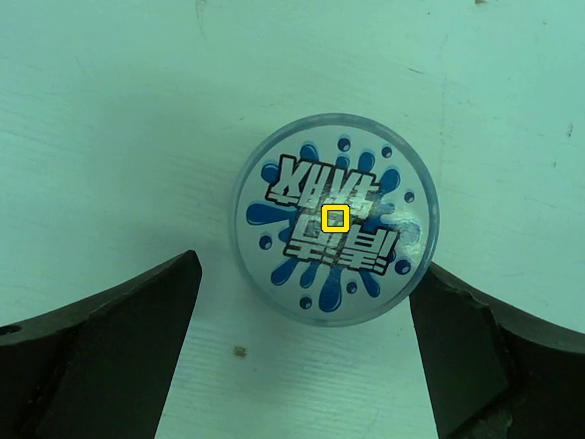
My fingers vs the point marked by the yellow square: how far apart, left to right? 1.1 cm to the right.
